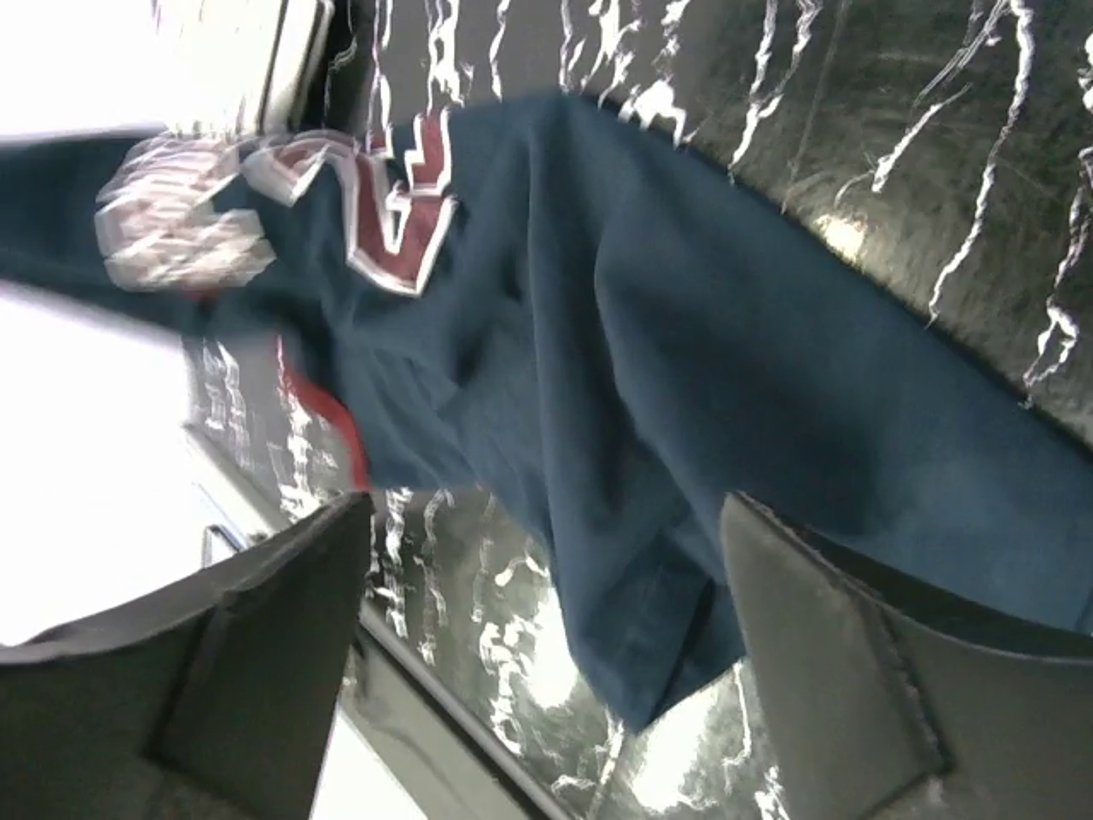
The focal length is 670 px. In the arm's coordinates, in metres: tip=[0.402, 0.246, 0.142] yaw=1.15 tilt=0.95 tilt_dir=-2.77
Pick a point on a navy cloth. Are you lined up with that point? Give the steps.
Navy cloth: at (627, 345)
Going straight down, the gripper lands at: (788, 408)
Gap right in the image ≈ -0.055 m
Gap up in the image ≈ 0.018 m
Image right, in the arm's axes = (cos(yaw), sin(yaw)) = (cos(1.15), sin(1.15)) = (0.408, 0.913)
Image up, in the arm's axes = (-sin(yaw), cos(yaw)) = (-0.913, 0.408)
Move = gap right × image right + gap up × image up = -0.055 × (0.408, 0.913) + 0.018 × (-0.913, 0.408) = (-0.039, -0.043) m
New position = tip + move = (0.402, 0.246) + (-0.039, -0.043) = (0.363, 0.203) m
Length of the move = √((-0.039)² + (-0.043)²) = 0.058 m
Lined up (within 0.02 m)? 0.058 ≥ 0.02, so no
